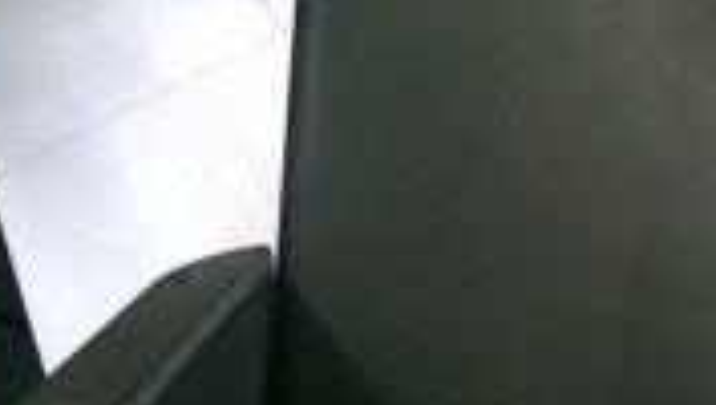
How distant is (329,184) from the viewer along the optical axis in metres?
0.086

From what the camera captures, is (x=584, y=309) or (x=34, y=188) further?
(x=34, y=188)

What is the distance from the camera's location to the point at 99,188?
0.300 meters

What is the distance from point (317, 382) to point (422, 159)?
0.91 inches

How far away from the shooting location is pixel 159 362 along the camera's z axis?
6.9cm

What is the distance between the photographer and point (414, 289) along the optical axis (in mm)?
83

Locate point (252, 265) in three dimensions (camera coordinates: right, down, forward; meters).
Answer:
(-0.009, 0.006, 0.086)

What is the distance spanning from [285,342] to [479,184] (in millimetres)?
24

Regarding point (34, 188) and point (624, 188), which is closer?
point (624, 188)

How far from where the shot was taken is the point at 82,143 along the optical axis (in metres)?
0.314

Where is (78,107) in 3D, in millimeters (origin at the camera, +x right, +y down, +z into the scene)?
(-91, -32, 325)

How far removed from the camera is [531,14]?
0.084 meters

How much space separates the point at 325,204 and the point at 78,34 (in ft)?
0.937

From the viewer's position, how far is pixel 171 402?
6.7cm

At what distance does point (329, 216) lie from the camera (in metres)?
0.086

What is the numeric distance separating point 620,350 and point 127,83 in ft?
0.896

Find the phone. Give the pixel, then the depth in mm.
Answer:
(624, 236), 79 mm
